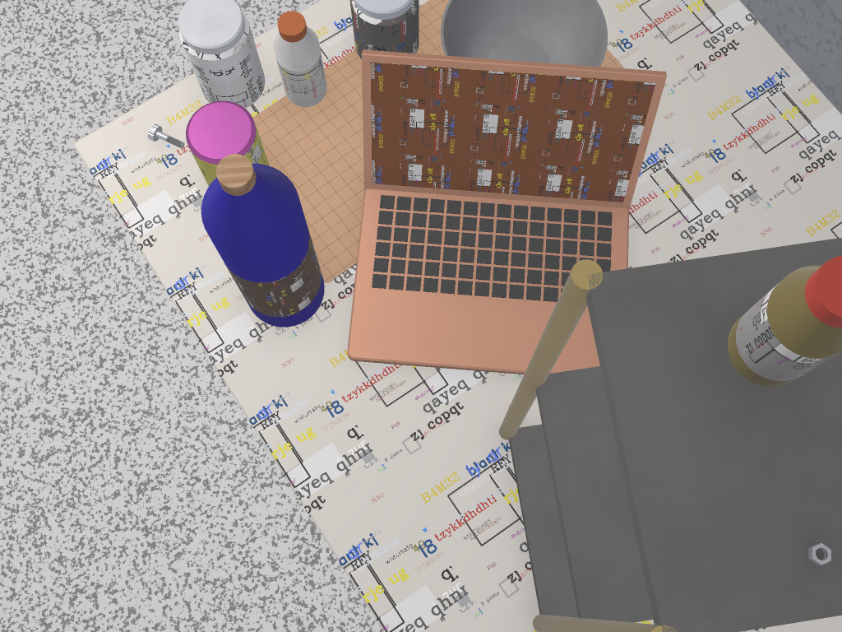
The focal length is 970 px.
I'd like to know the distance between the nut @ (825,550) and the bolt @ (159,134). (in mm) 876
I'd like to know the distance between the bottle @ (299,60) and point (737,39). (in mm) 533
I'd like to know the distance between point (534,313) and the can @ (223,137). (in mm) 383
I'd like to know the distance between point (662,81) and point (266,26). (in mm) 1163
I'd like to know the distance between point (585,206) and point (770,239). (in mm) 214
What is the depth separation between the can @ (223,137) and point (266,26), the farther of the two? (in mm) 911
Guess how far the nut @ (825,550) is from the lens. (in mm) 500
